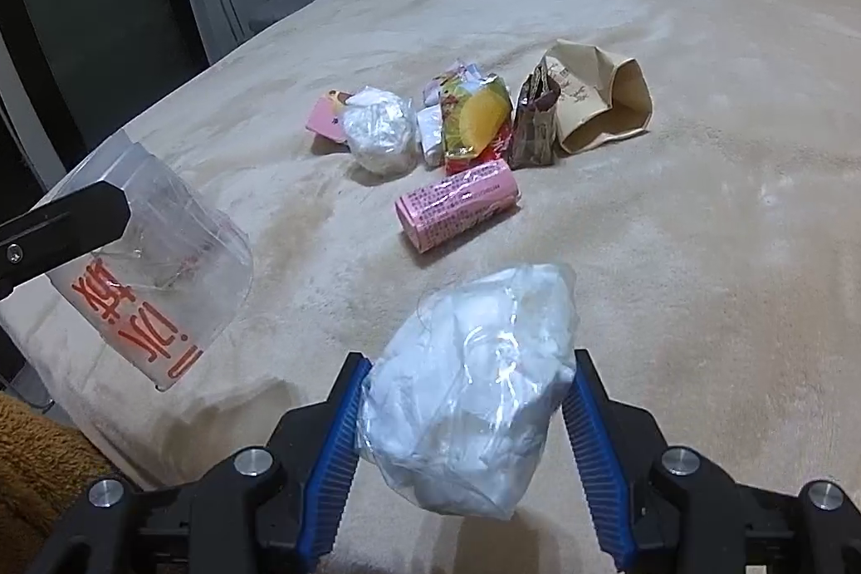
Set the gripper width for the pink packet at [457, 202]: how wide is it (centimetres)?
3.0 cm
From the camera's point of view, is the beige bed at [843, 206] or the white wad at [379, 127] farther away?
the white wad
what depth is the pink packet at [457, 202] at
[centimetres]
26.8 cm
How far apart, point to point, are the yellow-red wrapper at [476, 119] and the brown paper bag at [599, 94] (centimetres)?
8.9 cm
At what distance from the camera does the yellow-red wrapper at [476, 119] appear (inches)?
12.8 in
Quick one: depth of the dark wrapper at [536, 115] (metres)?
0.306 m
